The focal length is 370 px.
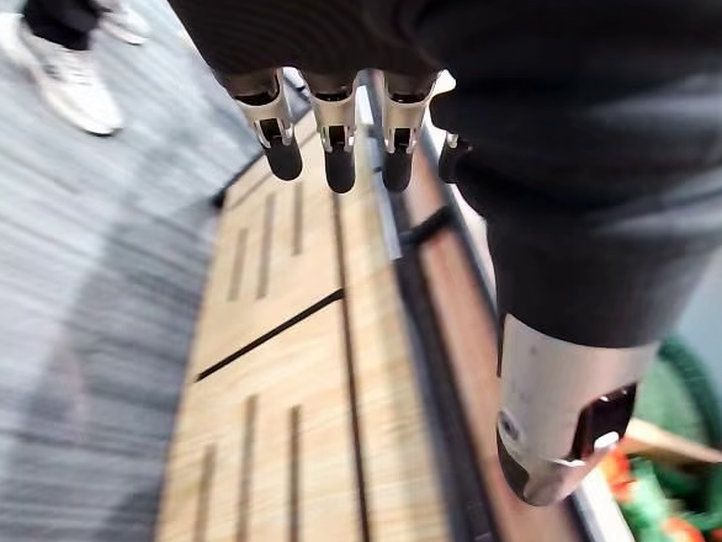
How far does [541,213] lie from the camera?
0.060 metres

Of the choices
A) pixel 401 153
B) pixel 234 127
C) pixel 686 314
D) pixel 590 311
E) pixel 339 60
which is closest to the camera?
pixel 590 311

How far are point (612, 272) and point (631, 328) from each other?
0.012 meters

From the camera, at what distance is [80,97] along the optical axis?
862mm

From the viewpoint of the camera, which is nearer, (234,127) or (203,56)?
(203,56)

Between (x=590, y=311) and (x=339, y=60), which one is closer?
(x=590, y=311)

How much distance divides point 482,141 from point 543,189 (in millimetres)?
13

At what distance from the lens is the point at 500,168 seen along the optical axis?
63mm

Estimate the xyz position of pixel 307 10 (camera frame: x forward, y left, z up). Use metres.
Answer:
(0.075, 0.010, 0.051)

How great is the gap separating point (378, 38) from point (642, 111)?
0.056 m

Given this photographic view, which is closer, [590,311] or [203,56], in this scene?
[590,311]

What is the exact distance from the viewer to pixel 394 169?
182 millimetres

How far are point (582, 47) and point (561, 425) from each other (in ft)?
0.236

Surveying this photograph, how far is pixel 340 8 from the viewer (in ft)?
0.241

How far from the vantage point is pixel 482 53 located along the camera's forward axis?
5.4 cm

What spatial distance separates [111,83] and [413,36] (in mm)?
1160

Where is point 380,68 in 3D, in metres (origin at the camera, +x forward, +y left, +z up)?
(0.094, -0.005, 0.051)

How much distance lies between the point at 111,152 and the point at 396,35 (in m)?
1.014

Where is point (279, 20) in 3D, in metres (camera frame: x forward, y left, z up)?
(0.079, 0.017, 0.052)

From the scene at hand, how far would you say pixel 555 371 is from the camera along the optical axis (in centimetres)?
7.2

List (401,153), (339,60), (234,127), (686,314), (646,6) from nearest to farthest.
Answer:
(646,6), (339,60), (401,153), (686,314), (234,127)

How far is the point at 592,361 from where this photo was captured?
67mm

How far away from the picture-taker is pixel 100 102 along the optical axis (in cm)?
88.5
